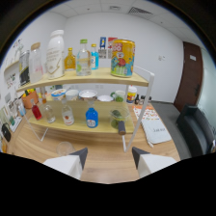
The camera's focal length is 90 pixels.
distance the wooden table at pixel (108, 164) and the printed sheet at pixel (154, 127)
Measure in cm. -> 35.8 cm.
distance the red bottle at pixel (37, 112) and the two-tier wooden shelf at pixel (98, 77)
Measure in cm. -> 30.2 cm.
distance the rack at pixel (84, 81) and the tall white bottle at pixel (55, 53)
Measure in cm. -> 11.4 cm.
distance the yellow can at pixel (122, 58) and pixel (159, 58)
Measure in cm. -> 227.4 cm.
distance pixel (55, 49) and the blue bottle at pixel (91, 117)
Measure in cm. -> 22.2 cm.
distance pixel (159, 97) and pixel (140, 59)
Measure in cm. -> 132.0 cm.
